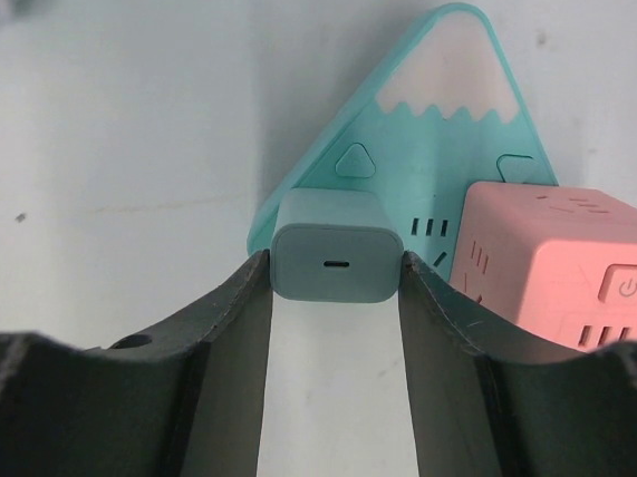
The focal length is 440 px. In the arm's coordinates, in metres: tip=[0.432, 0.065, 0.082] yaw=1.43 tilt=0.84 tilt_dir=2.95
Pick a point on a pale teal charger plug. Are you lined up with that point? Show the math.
Pale teal charger plug: at (337, 245)
Going straight down, the gripper lands at: (337, 261)
Offset right in the image ≈ -0.001 m
Offset up in the image ≈ 0.007 m
Image right, in the arm's axes = (cos(yaw), sin(yaw)) = (cos(1.43), sin(1.43)) = (0.140, 0.990)
Image up, in the arm's axes = (-sin(yaw), cos(yaw)) = (-0.990, 0.140)
Move = offset right × image right + offset up × image up = -0.001 × (0.140, 0.990) + 0.007 × (-0.990, 0.140) = (-0.007, 0.000) m
New position = tip + move = (0.432, 0.065) + (-0.007, 0.000) = (0.425, 0.065) m
Distance to move = √((-0.007)² + 0.000²) = 0.007 m
Lined up (within 0.02 m)? 0.007 < 0.02, so yes
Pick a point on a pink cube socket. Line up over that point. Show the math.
Pink cube socket: at (582, 270)
Going straight down, the gripper lands at: (337, 261)
Offset right in the image ≈ 0.073 m
Offset up in the image ≈ 0.000 m
Image right, in the arm's axes = (cos(yaw), sin(yaw)) = (cos(1.43), sin(1.43)) = (0.140, 0.990)
Image up, in the arm's axes = (-sin(yaw), cos(yaw)) = (-0.990, 0.140)
Move = offset right × image right + offset up × image up = 0.073 × (0.140, 0.990) + 0.000 × (-0.990, 0.140) = (0.010, 0.072) m
New position = tip + move = (0.432, 0.065) + (0.010, 0.072) = (0.442, 0.137) m
Distance to move = √(0.010² + 0.072²) = 0.073 m
Lined up before the move (within 0.02 m)? 0.073 ≥ 0.02, so no
